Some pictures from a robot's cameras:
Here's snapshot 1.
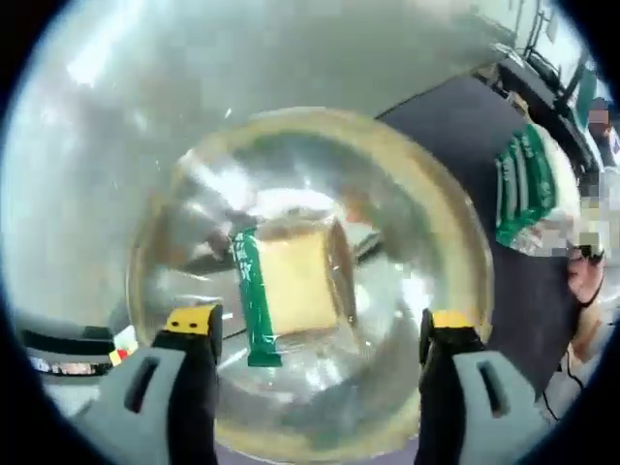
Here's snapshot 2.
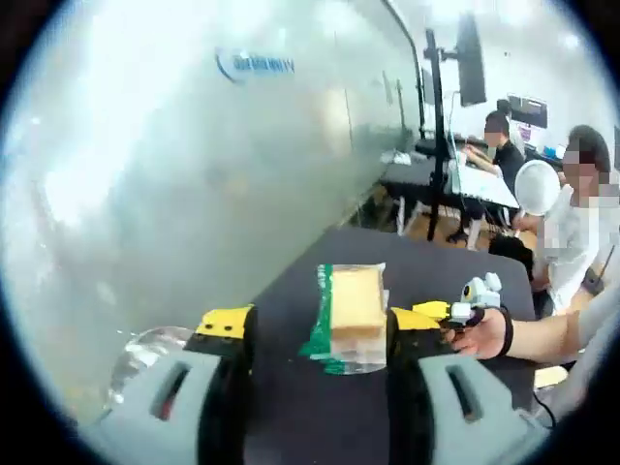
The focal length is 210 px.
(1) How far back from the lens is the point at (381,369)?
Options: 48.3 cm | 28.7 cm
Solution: 28.7 cm
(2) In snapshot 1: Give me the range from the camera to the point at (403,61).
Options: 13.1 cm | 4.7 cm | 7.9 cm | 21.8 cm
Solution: 21.8 cm
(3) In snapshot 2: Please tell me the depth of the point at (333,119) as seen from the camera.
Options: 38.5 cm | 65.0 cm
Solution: 65.0 cm
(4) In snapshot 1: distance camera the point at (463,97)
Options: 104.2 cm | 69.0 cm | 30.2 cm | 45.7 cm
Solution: 30.2 cm
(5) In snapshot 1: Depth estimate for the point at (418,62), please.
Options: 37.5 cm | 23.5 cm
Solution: 23.5 cm
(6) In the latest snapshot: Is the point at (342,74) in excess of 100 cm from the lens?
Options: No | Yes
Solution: No
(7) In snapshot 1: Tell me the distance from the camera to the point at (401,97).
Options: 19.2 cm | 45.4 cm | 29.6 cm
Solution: 29.6 cm
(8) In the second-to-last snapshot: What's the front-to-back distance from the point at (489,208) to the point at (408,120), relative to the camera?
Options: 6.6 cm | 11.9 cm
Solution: 6.6 cm
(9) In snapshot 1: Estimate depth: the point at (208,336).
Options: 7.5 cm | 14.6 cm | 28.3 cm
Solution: 7.5 cm
